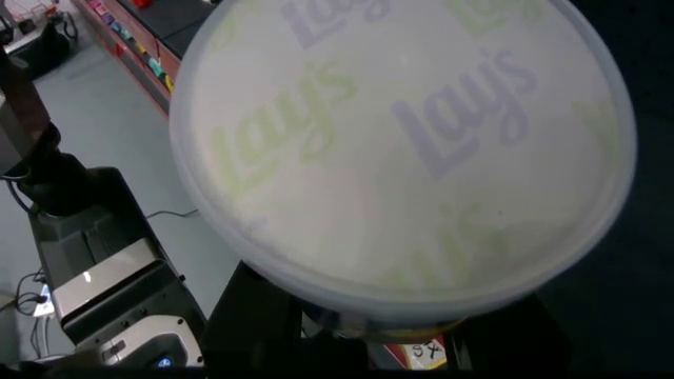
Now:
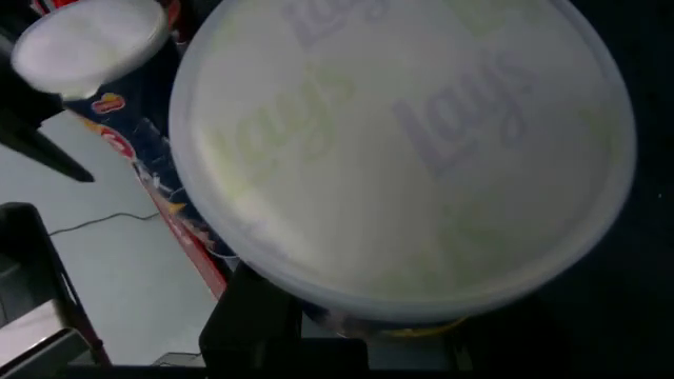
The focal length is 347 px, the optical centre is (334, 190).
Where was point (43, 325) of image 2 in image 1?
[139, 257]
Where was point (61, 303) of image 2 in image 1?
[151, 242]
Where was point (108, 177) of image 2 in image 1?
[150, 178]
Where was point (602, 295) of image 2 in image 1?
[647, 169]
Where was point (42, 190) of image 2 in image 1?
hidden
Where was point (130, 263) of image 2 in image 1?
[173, 256]
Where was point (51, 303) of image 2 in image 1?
[143, 241]
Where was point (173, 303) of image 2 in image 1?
[215, 291]
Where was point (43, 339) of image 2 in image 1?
[141, 268]
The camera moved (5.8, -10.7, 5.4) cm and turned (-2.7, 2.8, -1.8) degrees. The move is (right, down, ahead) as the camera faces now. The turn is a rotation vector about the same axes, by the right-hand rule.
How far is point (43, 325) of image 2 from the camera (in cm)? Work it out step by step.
Match in image 1: (139, 257)
Lens distortion: small
Without the rotation = (139, 257) rotated by (2.7, -2.8, 1.8) degrees = (116, 235)
Shift in y = 235 − 325 = -90 px
Pixels from centre = 235 − 190 = 45 px
Depth = (focal length × move down − pixels from centre × move ahead) ÷ shift = (347 × (-10.7) − 45 × 5.4) ÷ (-90) = (-3712.9 − 243) ÷ (-90) = -3955.9 ÷ (-90) = 44.0 cm
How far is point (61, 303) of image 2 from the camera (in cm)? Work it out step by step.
Match in image 1: (151, 242)
Lens distortion: small
Without the rotation = (151, 242) rotated by (2.7, -2.8, 1.8) degrees = (129, 220)
Shift in y = 220 − 303 = -83 px
Pixels from centre = 220 − 190 = 30 px
Depth = (focal length × move down − pixels from centre × move ahead) ÷ shift = (347 × (-10.7) − 30 × 5.4) ÷ (-83) = (-3712.9 − 162) ÷ (-83) = -3874.9 ÷ (-83) = 46.7 cm
